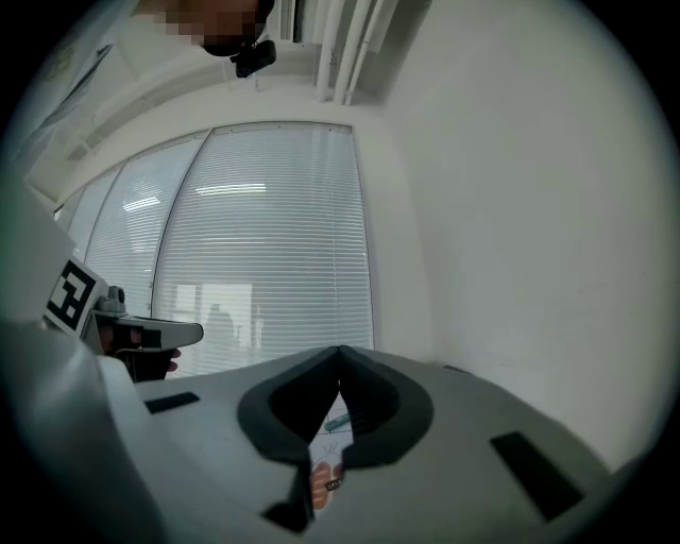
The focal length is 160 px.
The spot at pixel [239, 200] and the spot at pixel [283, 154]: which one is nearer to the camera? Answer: the spot at pixel [239, 200]
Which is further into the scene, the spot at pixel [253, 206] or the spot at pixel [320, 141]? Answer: the spot at pixel [320, 141]
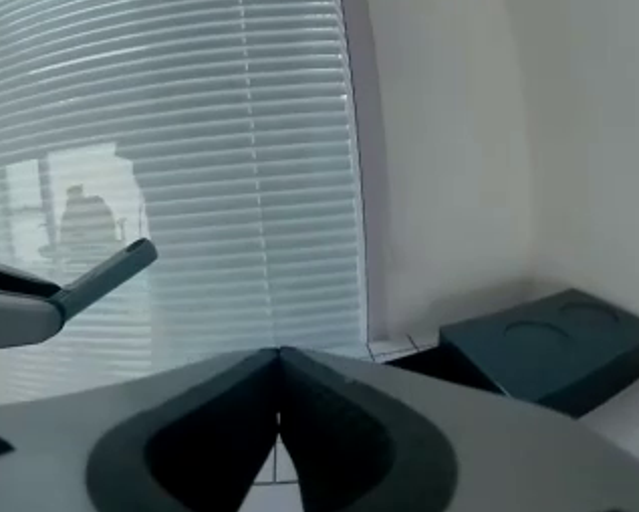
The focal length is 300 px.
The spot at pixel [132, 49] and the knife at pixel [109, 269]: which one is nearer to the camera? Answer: the knife at pixel [109, 269]
